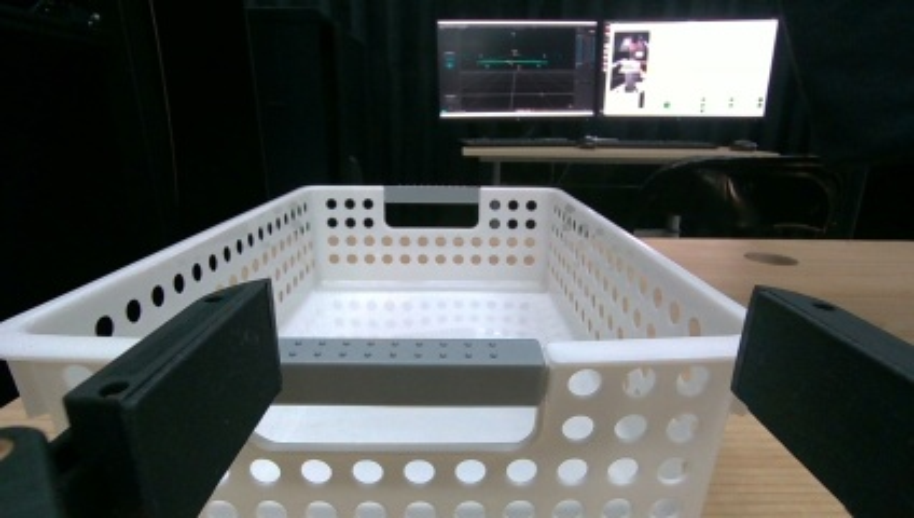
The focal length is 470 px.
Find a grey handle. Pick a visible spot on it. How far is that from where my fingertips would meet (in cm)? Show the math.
Where the fingertips would meet: at (497, 290), depth ≈ 11.4 cm
Grey handle: at (417, 370), depth ≈ 11.1 cm
Ahead = object depth - fingertip depth = 11.1 - 11.4 = -0.3 cm
Right of the fingertips ≈ -1.9 cm
Down from the fingertips ≈ 1.9 cm
Total distance = sqrt(ahead^2 + right^2 + down^2) = sqrt((-0.3)^2 + (-1.9)^2 + 1.9^2) = 2.7 cm
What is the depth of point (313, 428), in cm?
22.7
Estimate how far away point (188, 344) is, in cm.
6.4
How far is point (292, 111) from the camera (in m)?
1.512
